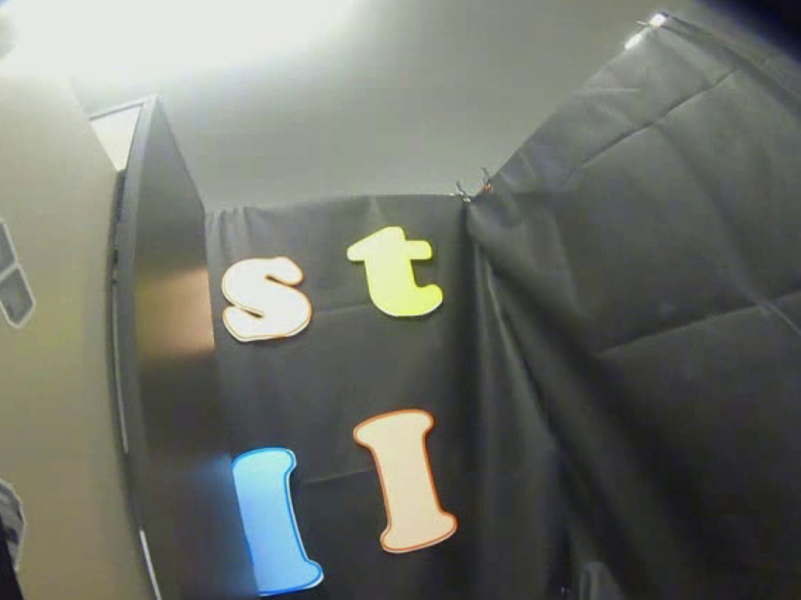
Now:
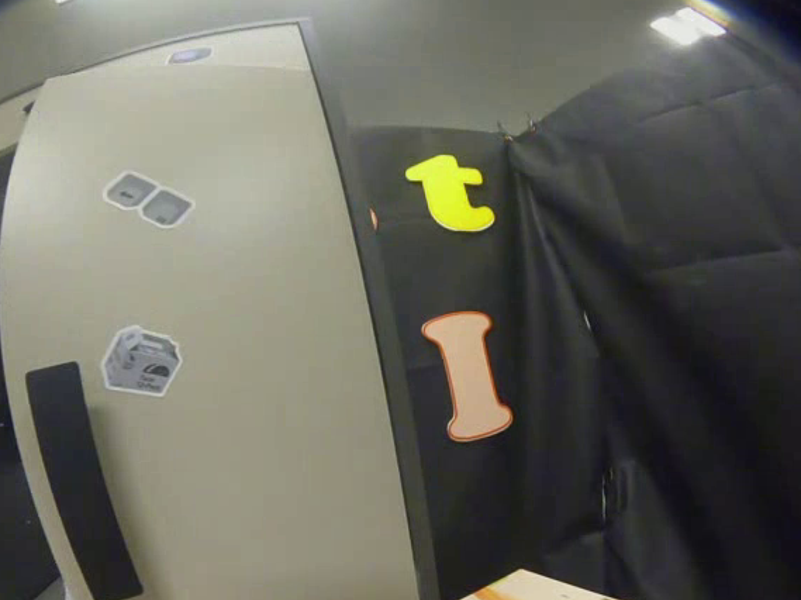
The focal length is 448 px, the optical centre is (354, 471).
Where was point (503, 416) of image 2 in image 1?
[445, 524]
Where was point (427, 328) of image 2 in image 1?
[358, 432]
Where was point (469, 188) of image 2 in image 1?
[416, 264]
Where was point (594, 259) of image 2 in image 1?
[547, 338]
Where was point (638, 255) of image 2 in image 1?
[590, 330]
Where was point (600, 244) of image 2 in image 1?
[552, 319]
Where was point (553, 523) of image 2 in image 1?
out of view
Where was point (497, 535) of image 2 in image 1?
out of view
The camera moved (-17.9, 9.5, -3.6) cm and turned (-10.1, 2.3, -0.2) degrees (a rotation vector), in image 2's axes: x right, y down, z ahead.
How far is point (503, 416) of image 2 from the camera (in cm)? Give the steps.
Match in image 1: (445, 524)
Lens distortion: too large to triangulate
Depth by eye ~ 94.2 cm
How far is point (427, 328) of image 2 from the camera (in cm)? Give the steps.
Match in image 1: (358, 432)
Lens distortion: too large to triangulate
Depth by eye ~ 89.1 cm
